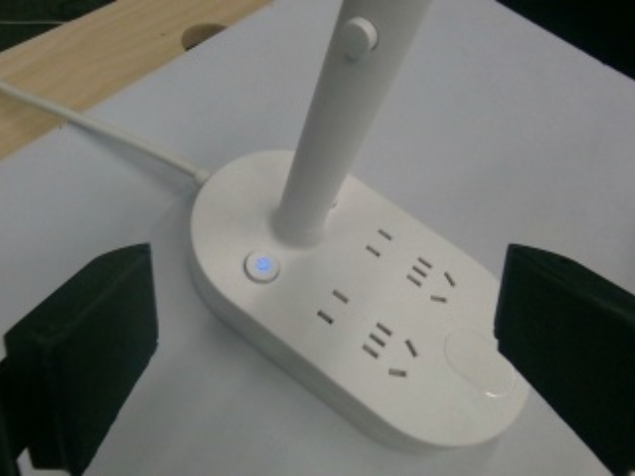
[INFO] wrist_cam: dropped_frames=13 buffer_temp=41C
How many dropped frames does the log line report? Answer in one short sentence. The log line reports 13 dropped frames.
How far off is the spot at (272, 242) from whoever took this picture? (in metres) Round it. 0.20 m
Which lies at a shorter distance from the camera: the post near (328, 129) or the spot at (417, 88)? the post near (328, 129)
Range to the spot at (387, 84)? (in metres) Round it. 0.13 m
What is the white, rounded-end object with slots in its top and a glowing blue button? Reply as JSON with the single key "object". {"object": "power strip"}
Which is nearer to us in this shot, the spot at (278, 116) or the spot at (618, 334)? the spot at (618, 334)
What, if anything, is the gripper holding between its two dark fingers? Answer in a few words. Nothing, it's empty
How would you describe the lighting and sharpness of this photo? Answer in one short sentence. The photo is dimly lit and slightly soft.
